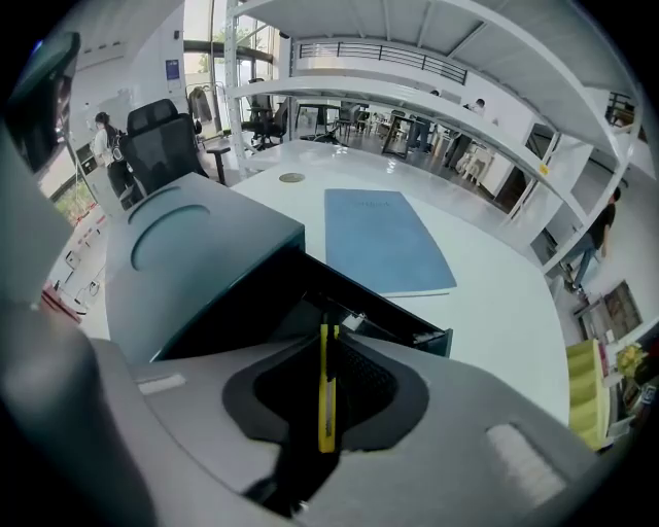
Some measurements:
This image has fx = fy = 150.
Q: I'd like the distance from the camera to the surface at column 244, row 165. A rough figure will do. Don't use digits.
A: Sixty-nine centimetres.
Q: What's the distance to the surface at column 438, row 346 from the camera position? A rough figure will do. Don't use digits.
A: Nine centimetres.
Q: Range to the surface at column 361, row 144? A rough figure will do. Don't use digits.
A: Two hundred sixty-two centimetres.
Q: How much further away from here is the surface at column 309, row 154 than the surface at column 430, row 287? A rough figure will do. Don't use digits.
A: Sixty-one centimetres.
Q: Where along the depth axis is the surface at column 462, row 210, counting from the camera? A rough figure will do. Don't use digits.
A: Sixty-one centimetres.
